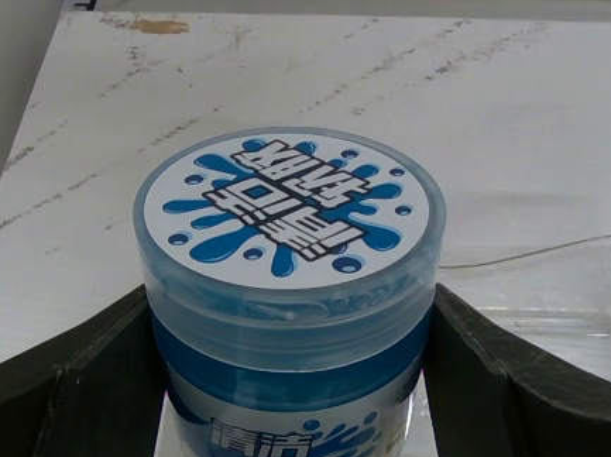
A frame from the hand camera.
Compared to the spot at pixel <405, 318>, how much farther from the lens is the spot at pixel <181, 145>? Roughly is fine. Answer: 6 inches
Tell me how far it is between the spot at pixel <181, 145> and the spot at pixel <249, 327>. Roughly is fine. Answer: 7 inches
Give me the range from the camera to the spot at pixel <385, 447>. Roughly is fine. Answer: 5 inches
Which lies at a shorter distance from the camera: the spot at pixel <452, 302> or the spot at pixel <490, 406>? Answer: the spot at pixel <490, 406>
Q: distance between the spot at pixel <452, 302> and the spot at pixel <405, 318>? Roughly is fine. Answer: 1 inch
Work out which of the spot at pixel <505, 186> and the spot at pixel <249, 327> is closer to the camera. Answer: the spot at pixel <249, 327>
